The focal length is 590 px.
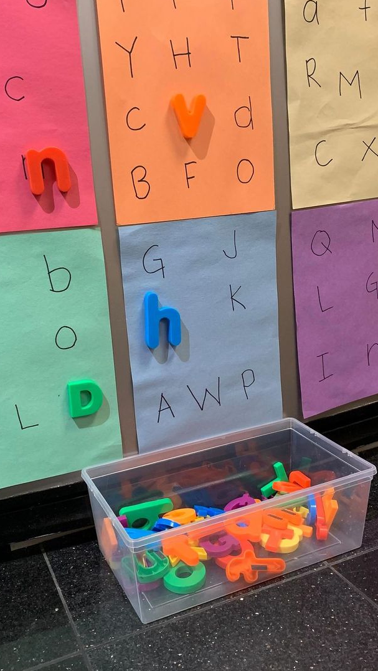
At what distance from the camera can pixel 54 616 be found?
20.8 inches

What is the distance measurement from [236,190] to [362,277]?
0.21 meters

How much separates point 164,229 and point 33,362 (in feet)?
0.60

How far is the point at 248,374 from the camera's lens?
67cm

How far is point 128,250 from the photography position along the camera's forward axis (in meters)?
0.58

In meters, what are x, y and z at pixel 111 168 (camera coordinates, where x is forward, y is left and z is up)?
(0.56, 0.07, 0.16)

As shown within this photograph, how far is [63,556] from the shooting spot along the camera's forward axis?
61cm

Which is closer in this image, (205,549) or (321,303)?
(205,549)

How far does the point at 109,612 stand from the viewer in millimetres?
533

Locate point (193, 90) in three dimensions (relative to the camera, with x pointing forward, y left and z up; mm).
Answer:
(574, -5, 241)

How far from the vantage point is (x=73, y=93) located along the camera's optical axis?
529 mm

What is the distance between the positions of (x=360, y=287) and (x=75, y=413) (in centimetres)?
38

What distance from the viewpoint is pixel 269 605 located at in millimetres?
535

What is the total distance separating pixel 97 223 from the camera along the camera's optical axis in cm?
56

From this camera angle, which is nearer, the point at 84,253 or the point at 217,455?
the point at 84,253

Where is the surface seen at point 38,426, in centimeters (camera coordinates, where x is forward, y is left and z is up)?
(58, 15, -9)

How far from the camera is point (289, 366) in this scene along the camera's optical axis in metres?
0.70

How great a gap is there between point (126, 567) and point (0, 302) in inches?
10.6

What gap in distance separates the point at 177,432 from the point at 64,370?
15 cm

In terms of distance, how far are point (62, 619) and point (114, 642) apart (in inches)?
2.3
